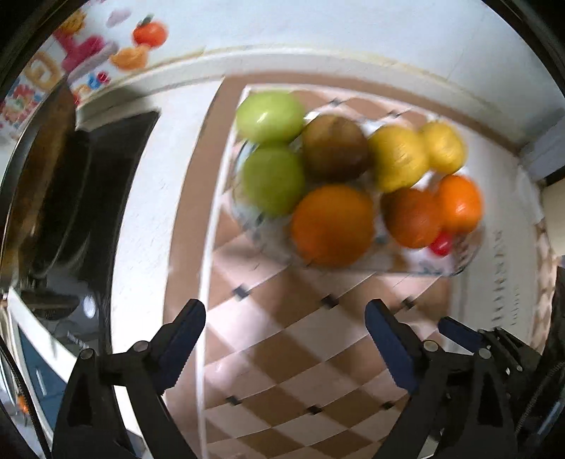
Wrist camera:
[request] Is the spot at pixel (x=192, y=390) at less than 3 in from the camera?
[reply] no
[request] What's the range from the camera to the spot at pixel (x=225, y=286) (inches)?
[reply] I'd estimate 7.9 in.
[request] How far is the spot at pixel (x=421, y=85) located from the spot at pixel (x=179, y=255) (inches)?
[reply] Roughly 16.0 in in a straight line.
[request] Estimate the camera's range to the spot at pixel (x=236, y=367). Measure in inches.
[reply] The camera is 7.3 in from the spot at pixel (x=236, y=367).
